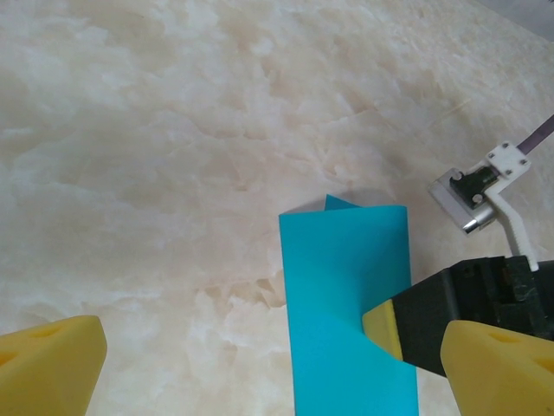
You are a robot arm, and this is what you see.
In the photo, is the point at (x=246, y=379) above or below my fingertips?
below
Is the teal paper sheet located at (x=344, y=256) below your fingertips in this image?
no
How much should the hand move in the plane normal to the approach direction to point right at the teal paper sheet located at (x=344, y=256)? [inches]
2.1in right, then 2.8in down
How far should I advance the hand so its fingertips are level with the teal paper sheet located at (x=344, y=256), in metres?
0.147m
